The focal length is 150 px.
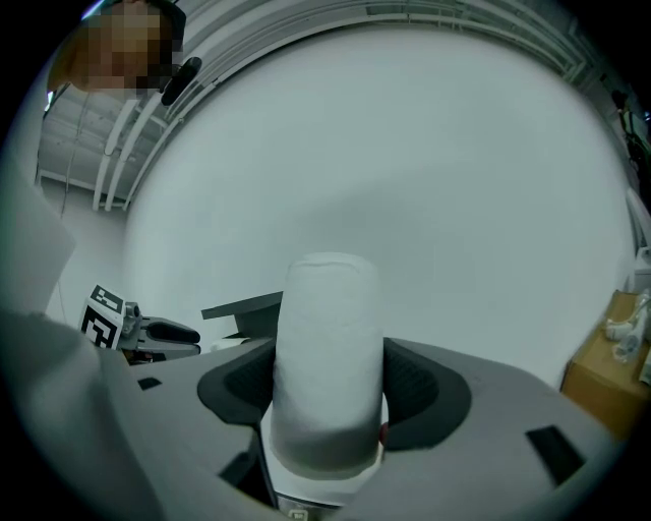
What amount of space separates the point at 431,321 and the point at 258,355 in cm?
28.1

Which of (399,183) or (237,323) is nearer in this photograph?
(399,183)

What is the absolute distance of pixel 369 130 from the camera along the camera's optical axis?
0.937ft

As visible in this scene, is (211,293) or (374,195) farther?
(211,293)

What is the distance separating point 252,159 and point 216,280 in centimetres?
36.3

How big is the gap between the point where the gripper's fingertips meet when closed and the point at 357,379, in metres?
0.04

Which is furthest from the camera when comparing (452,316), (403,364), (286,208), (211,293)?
(211,293)

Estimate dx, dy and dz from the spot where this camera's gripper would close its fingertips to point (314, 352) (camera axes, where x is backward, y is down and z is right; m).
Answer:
(0.027, -0.001, 0.000)

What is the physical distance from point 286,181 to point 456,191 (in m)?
0.36

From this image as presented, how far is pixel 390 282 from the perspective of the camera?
259 millimetres

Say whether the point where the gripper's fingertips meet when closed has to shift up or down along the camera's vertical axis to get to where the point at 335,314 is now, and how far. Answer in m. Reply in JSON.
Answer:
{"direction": "up", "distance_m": 0.022}

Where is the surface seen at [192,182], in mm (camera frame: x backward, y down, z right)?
(-471, -320, -556)

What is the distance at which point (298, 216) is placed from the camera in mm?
314

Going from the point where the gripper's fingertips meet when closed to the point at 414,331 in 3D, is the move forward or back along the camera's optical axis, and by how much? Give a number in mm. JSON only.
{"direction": "forward", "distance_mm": 134}

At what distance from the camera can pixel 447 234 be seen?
0.23 m

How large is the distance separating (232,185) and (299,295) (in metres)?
0.46

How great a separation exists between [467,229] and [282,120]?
55.8 centimetres

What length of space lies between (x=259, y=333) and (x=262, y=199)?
0.32 meters

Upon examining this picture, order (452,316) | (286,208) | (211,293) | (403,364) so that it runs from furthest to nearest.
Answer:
(211,293) → (286,208) → (452,316) → (403,364)

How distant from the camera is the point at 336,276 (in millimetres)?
94

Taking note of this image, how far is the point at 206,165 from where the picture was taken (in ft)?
1.49

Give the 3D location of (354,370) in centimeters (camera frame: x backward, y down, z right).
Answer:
(-7.7, 6.4, 1.6)

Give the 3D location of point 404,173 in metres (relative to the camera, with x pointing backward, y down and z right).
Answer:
(-0.261, -0.171, 0.151)

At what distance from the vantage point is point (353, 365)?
78mm

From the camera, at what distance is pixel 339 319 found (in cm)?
8.3

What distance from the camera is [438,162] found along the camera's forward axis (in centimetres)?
24.3
